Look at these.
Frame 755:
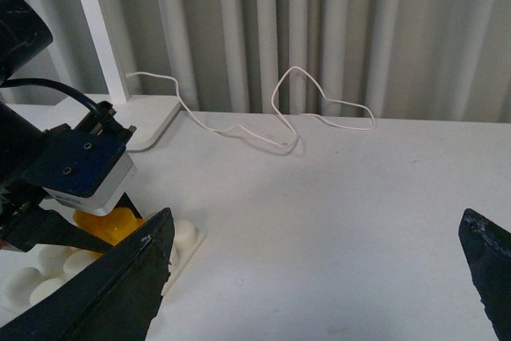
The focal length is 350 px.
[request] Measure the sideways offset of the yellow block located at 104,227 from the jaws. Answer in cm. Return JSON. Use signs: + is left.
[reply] {"left_cm": 14.9}
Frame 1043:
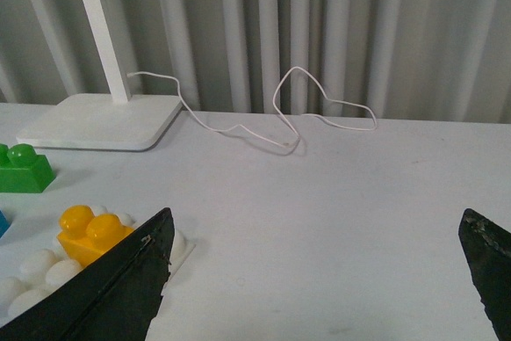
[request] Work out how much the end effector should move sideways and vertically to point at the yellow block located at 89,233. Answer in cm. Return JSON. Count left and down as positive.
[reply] {"left_cm": 16.0, "down_cm": 13.3}
